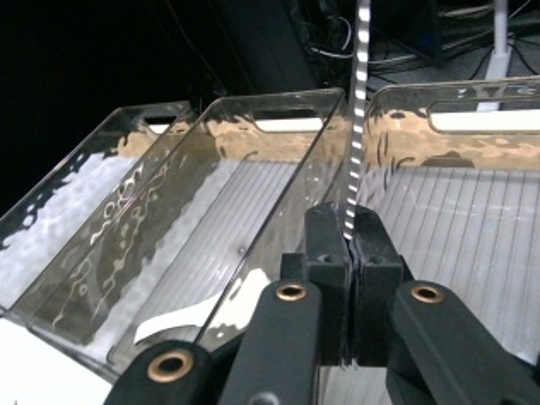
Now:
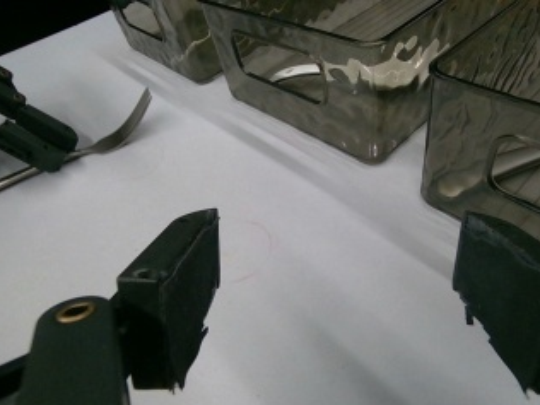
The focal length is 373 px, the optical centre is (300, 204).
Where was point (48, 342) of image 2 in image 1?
on the gripper
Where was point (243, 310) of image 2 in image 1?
out of view
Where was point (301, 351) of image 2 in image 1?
out of view
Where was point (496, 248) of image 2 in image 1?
on the gripper
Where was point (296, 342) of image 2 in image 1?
out of view
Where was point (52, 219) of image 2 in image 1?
out of view
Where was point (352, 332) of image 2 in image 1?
out of view
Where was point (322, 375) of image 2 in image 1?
out of view
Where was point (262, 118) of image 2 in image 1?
hidden
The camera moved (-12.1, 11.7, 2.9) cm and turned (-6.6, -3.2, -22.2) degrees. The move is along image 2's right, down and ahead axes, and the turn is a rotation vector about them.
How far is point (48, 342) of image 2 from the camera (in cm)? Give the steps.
Same point in image 1: it moves with the camera, so can't triangulate
Depth: about 5.6 cm
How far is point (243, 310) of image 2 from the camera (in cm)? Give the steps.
Same point in image 1: out of view, so can't triangulate
Depth: about 17.6 cm
